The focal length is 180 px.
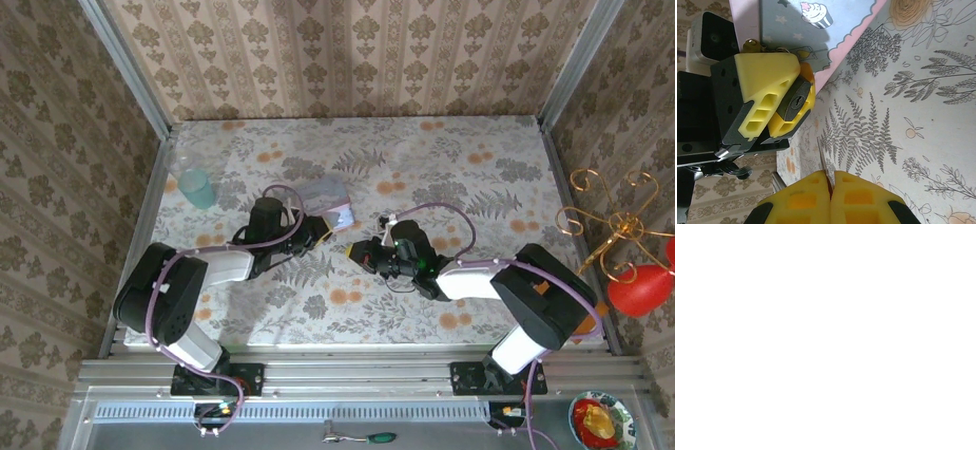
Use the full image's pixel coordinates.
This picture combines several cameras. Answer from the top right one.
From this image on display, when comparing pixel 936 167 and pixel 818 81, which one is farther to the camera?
pixel 818 81

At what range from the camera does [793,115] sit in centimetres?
13.2

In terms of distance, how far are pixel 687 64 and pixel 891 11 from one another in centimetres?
18.6

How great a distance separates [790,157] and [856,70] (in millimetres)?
320

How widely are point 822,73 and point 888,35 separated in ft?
0.23

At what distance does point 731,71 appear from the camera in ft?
0.38

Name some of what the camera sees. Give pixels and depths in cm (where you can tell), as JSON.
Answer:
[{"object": "key", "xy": [820, 154]}, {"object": "padlock", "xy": [795, 103], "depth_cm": 12.5}]

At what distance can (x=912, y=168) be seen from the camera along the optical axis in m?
0.14

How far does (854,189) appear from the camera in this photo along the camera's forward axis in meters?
0.07

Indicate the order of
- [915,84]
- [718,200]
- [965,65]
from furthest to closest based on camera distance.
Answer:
[718,200] > [915,84] > [965,65]

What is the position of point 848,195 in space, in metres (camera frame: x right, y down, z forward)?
(0.008, 0.033, 0.071)

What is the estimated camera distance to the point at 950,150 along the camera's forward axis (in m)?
0.12

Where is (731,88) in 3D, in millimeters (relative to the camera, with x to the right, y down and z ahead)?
(-61, -15, 115)

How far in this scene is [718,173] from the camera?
17.2cm

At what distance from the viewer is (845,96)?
22.4 cm

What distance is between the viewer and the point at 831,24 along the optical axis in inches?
4.00

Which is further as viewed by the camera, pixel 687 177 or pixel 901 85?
pixel 687 177

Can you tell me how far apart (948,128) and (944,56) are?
48 mm
